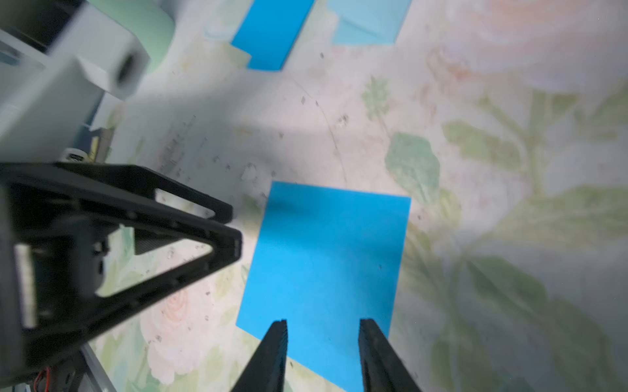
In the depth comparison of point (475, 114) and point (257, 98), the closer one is point (475, 114).
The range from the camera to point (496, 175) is 13.1cm.
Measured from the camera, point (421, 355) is 12.6cm away.
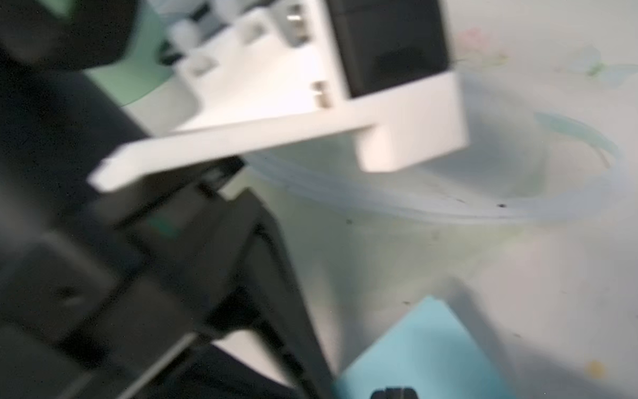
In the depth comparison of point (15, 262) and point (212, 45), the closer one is point (15, 262).
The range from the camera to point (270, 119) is 9.6cm.
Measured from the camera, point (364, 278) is 17.8cm away.
